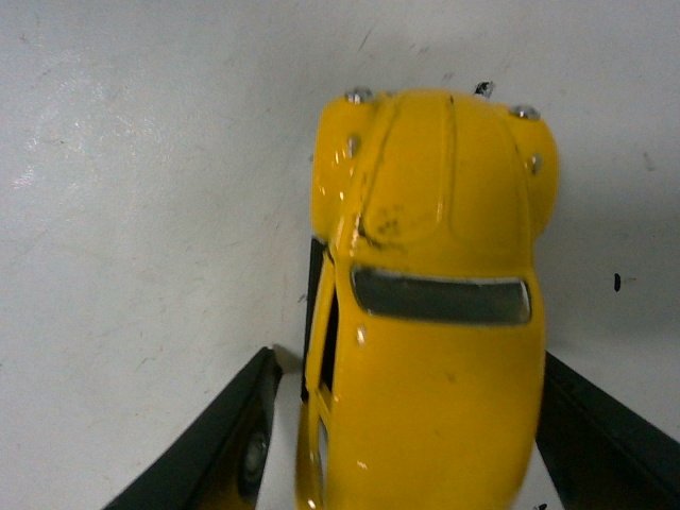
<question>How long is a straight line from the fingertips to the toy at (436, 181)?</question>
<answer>around 48 mm</answer>
